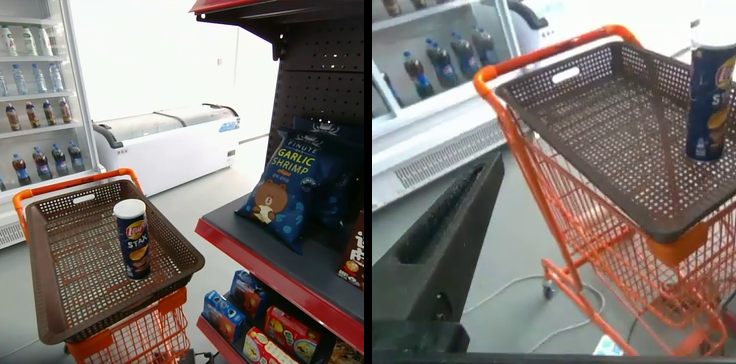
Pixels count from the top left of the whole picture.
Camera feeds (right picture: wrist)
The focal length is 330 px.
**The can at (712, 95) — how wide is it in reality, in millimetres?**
roughly 55 mm

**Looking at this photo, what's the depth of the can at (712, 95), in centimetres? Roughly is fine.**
roughly 48 cm

